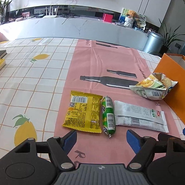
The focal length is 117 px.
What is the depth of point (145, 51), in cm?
159.6
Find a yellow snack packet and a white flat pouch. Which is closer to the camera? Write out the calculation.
Yellow snack packet: at (82, 112), depth ≈ 22.0 cm
White flat pouch: at (139, 116), depth ≈ 24.8 cm
Compare the depths: 22.0 < 24.8
Closer to the camera: yellow snack packet
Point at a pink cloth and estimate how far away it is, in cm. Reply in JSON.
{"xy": [101, 62], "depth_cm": 37.2}
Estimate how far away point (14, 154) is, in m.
0.057
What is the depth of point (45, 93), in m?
0.244
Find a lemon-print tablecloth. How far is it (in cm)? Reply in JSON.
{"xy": [23, 77], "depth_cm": 25.8}
